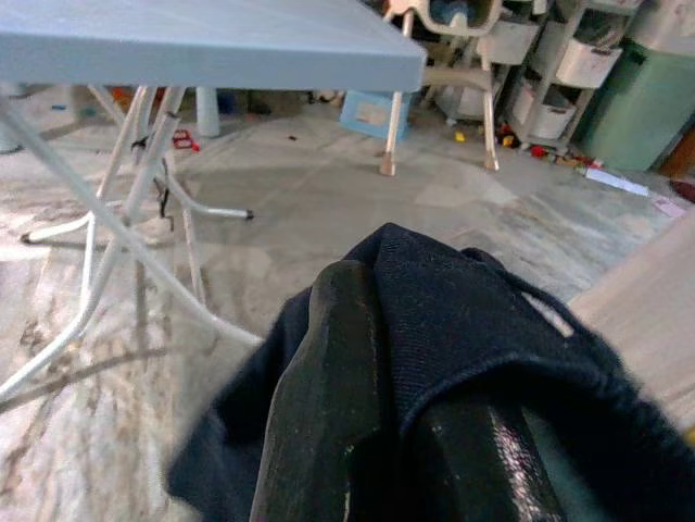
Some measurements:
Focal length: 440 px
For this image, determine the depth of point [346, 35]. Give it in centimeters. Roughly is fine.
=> Around 52 centimeters.
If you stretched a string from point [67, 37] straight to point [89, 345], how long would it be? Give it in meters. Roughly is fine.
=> About 0.76 meters.
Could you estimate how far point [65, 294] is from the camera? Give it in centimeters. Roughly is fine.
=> Close to 104 centimeters.
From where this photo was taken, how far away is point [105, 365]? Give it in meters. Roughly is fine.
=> The camera is 0.93 meters from point [105, 365].
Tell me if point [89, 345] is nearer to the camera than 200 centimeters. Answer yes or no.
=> yes
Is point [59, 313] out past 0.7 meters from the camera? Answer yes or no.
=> yes
